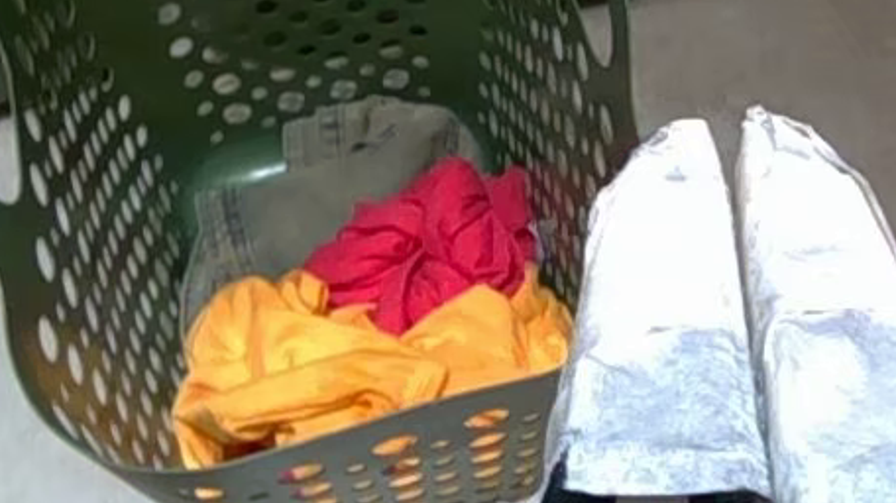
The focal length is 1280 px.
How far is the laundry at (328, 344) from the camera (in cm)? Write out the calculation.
True span: about 20.6 cm
Opposite edges: (184, 383), (543, 288)
Span in the image = sqrt((543 - 184)^2 + (383 - 288)^2) = 371 px
Distance from the camera = focal length * true span / span in the image = 1280 * 20.6 / 371 = 71.1 cm
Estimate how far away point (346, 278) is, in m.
0.767
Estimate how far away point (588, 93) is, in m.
0.649
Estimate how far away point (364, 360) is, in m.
0.665
